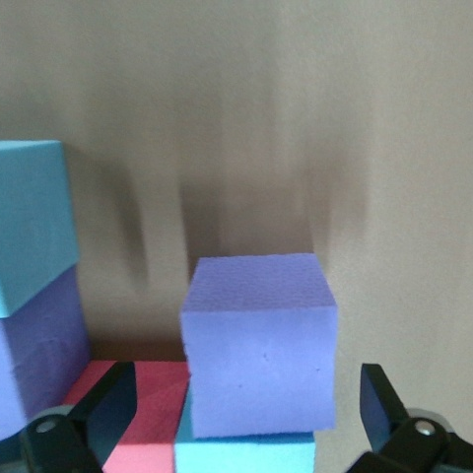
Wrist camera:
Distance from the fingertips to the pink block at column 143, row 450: 5.1 cm.
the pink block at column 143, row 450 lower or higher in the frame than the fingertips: Lower.
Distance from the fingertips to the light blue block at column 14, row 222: 11.3 cm.
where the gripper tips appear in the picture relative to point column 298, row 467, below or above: Above.
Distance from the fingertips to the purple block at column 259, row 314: 4.5 cm.
